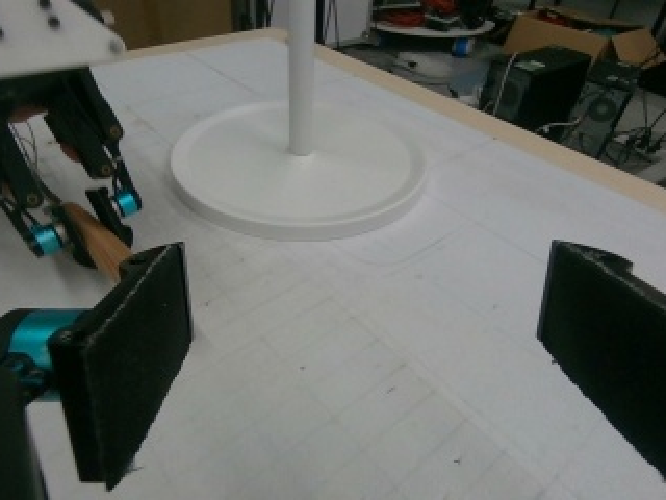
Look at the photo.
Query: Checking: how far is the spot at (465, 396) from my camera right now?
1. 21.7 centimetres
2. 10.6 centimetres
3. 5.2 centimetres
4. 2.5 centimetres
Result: 1
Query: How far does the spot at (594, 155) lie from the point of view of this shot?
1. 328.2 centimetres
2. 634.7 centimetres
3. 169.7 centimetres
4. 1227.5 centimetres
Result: 3
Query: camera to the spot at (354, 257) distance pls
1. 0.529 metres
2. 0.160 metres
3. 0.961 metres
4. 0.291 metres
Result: 4
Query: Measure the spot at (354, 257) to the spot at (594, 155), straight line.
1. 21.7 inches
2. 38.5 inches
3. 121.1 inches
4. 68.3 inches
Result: 4
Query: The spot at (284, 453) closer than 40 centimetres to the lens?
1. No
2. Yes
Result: 2
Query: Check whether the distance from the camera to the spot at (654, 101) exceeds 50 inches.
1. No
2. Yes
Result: 2
